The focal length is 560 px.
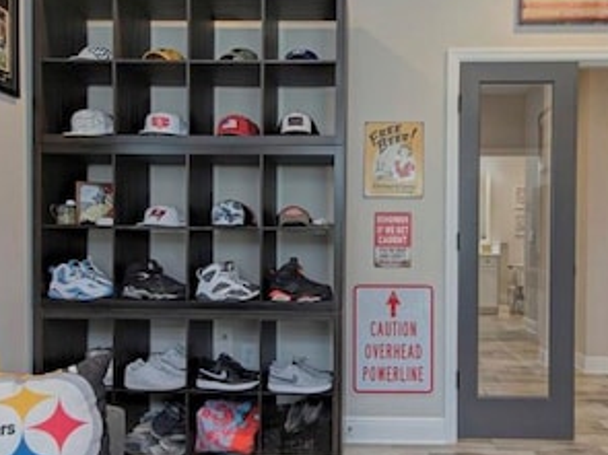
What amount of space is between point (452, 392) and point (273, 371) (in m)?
0.98

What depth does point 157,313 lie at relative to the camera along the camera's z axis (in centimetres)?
262

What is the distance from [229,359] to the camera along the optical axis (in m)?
2.76

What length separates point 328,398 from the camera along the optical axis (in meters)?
2.71

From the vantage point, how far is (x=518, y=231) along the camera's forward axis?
118 inches

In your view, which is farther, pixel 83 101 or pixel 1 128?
pixel 83 101

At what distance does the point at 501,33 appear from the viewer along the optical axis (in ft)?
9.54

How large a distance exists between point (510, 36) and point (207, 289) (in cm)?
204

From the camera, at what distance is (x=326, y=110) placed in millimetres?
2966

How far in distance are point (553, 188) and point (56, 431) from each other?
2.51 metres

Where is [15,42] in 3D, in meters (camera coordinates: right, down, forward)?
(-1.24, -0.80, 2.61)

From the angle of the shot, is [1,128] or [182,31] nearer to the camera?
[1,128]

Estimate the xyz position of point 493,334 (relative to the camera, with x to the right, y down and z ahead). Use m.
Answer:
(1.05, 0.59, 2.93)

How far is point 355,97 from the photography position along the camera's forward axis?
9.78ft

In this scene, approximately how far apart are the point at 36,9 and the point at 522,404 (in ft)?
10.1

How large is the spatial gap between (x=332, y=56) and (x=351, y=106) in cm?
27

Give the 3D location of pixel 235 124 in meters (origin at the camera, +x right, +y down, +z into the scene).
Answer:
(-0.30, -0.47, 2.64)

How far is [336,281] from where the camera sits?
2543 mm

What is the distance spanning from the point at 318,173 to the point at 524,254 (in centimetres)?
123

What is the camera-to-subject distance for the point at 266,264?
277cm
